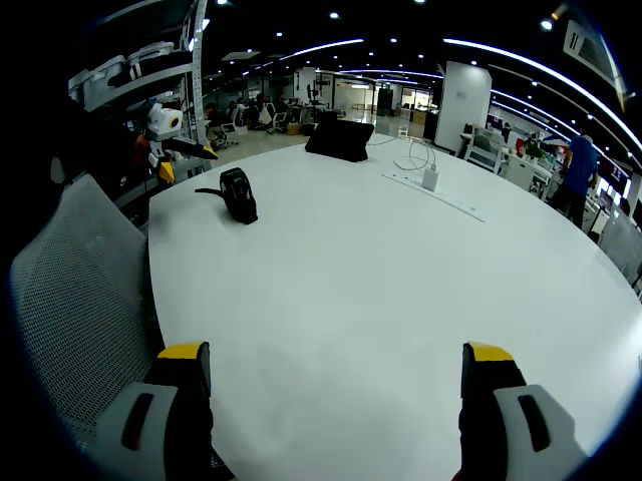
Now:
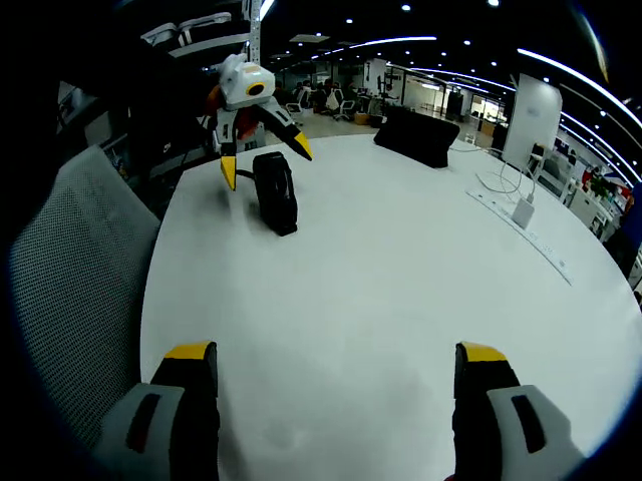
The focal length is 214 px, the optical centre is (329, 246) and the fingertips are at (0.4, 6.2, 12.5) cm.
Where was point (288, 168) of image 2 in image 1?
[246, 177]
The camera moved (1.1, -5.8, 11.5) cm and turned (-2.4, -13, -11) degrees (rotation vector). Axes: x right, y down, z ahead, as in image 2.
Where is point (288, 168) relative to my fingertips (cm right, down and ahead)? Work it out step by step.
Same point in image 1: (246, 177)
Lens distortion: too large to triangulate
Depth by eye ≈ 24.1 cm
Right of the camera ≈ -4.9 cm
Down from the camera ≈ -9.3 cm
From the fingertips = (right, down, depth) - fingertips = (-4.9, -9.3, 24.1) - (0.4, 6.2, 12.5) = (-5.3, -15.5, 11.6) cm
Would closing now pinch that exact spot? no
